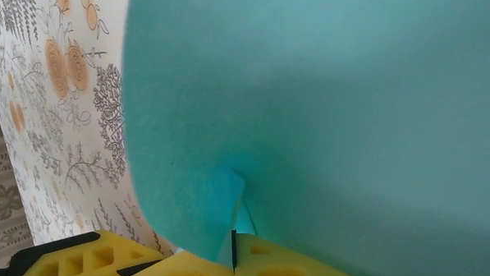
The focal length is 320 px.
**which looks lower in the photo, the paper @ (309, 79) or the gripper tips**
The gripper tips.

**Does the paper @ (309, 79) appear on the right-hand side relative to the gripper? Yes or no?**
Yes.

